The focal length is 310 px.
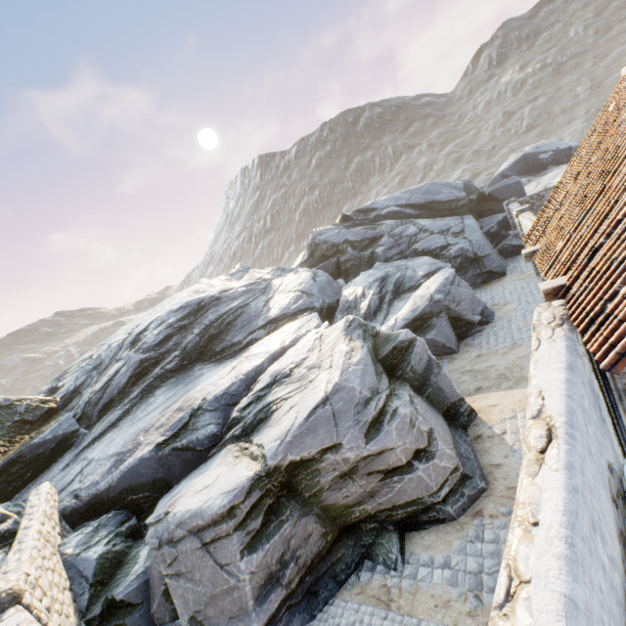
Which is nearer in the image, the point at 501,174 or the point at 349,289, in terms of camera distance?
the point at 349,289

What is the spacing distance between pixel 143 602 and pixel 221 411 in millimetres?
4192

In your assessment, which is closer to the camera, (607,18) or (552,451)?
(552,451)

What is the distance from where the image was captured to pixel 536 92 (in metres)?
62.9

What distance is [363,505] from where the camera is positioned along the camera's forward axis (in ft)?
18.9

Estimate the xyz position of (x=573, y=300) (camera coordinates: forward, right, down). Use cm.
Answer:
(453, 377, -18)

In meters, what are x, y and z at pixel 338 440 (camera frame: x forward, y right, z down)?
(5.57, 0.46, 2.27)

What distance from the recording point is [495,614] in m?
1.82

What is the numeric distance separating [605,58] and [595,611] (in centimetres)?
9095

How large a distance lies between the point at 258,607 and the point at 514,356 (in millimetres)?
8976

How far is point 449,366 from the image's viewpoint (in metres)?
10.7

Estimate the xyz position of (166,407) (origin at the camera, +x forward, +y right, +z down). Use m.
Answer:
(10.44, -4.88, 3.15)

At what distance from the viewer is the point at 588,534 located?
87.5 inches

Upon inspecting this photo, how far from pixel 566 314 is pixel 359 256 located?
1684cm

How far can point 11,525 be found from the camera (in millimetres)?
7223

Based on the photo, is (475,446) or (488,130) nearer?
(475,446)

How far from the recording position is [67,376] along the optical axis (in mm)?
17469

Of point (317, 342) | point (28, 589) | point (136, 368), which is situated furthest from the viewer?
point (136, 368)

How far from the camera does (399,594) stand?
16.3ft

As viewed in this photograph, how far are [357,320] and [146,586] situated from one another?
744 cm

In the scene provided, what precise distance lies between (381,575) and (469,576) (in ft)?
4.71

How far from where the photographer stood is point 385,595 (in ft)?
16.6

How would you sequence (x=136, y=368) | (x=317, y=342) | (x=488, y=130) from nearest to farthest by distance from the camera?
(x=317, y=342), (x=136, y=368), (x=488, y=130)
